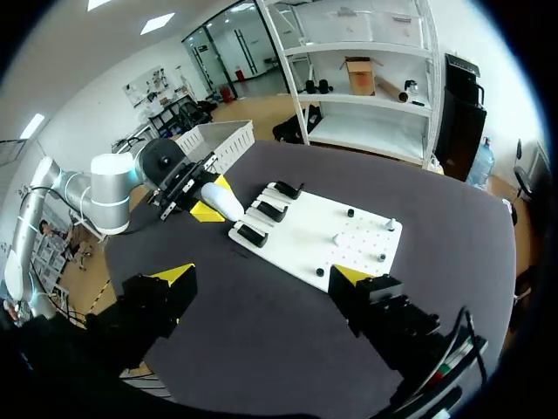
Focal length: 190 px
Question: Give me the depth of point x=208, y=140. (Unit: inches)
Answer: 29.2 inches

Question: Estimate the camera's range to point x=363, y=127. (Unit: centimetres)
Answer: 148.9 centimetres

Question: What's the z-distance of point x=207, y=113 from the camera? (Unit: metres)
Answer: 2.411 metres

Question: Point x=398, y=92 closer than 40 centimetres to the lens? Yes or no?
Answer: no

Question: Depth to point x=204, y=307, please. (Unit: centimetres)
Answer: 27.8 centimetres

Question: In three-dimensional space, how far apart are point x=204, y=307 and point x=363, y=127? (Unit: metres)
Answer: 1.830 metres

